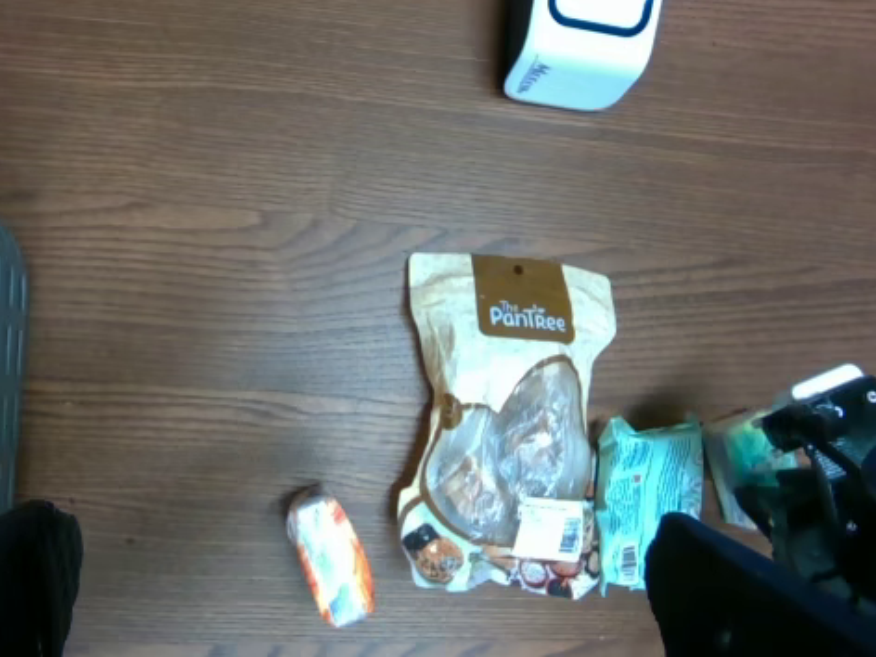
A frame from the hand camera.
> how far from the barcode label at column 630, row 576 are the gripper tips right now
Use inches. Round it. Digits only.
15
